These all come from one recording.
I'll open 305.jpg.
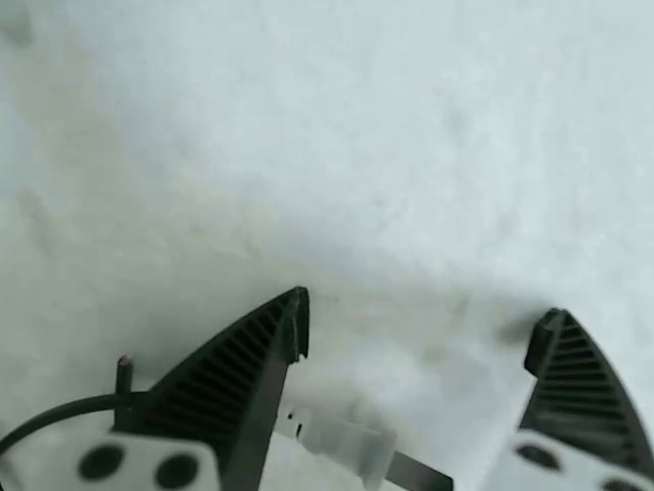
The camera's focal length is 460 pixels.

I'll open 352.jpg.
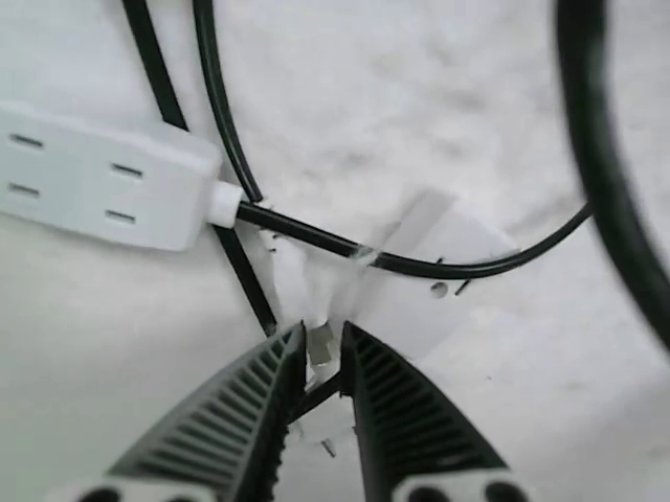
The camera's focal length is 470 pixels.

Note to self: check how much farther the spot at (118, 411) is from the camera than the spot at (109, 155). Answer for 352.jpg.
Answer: Roughly 6.4 cm
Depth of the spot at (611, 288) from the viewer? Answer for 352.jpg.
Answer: Roughly 19.2 cm
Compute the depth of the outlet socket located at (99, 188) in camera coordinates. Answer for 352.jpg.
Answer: Roughly 12.2 cm
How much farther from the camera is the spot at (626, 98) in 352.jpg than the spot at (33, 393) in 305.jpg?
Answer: 2.5 cm
